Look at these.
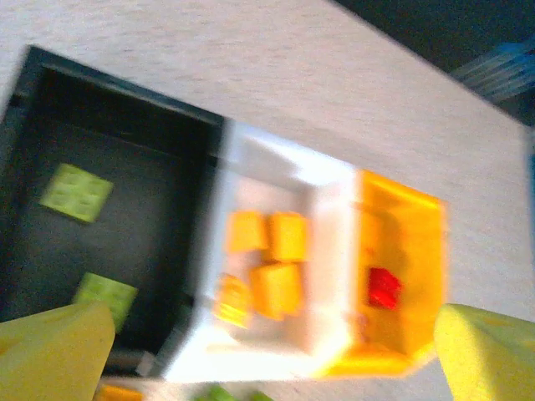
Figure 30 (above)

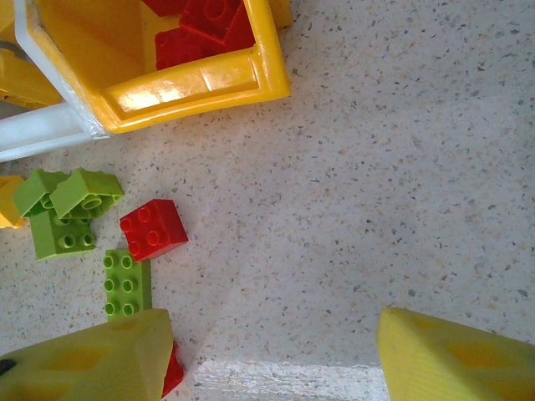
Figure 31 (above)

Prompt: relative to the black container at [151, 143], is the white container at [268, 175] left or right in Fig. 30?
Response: Right.

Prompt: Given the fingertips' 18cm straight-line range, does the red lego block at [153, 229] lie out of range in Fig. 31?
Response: No.

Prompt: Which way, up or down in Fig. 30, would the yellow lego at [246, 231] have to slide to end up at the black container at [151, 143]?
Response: Up.

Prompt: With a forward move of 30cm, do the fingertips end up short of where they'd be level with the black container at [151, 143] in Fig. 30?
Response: No.

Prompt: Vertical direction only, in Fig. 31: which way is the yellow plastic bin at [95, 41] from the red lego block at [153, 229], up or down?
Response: Up.

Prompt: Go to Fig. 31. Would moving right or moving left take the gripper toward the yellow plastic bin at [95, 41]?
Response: Left.

